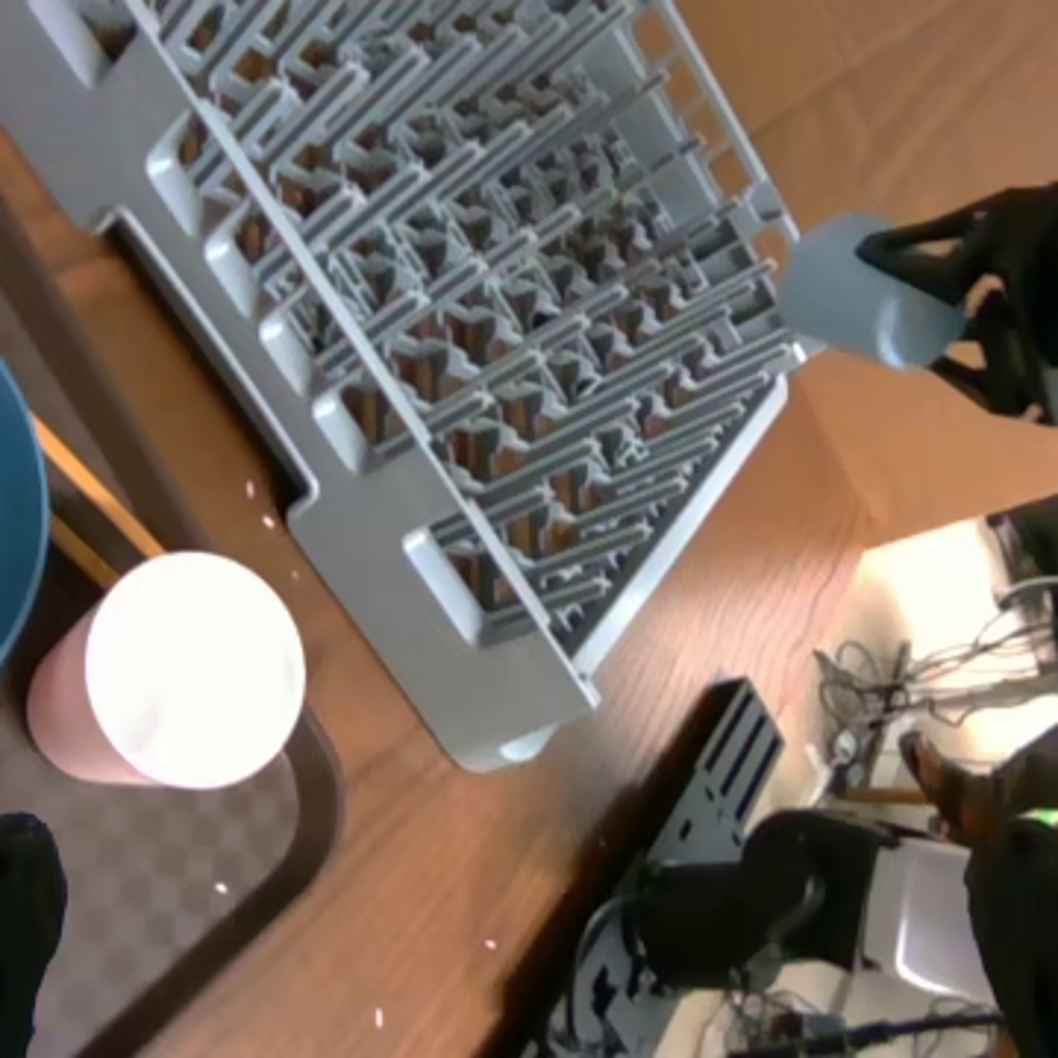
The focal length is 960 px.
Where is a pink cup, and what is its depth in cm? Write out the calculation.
Position in the image: (174, 674)
Opposite edges: (94, 607), (256, 769)
Size in pixels = √((256 − 94)² + (769 − 607)²) = 229 px
Real size ≈ 7.4 cm
Depth = focal length × real size ÷ size in pixels = 960 × 7.4 ÷ 229 = 31.0 cm
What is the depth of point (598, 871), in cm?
53.3
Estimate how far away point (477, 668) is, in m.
0.442
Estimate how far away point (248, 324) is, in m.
0.403
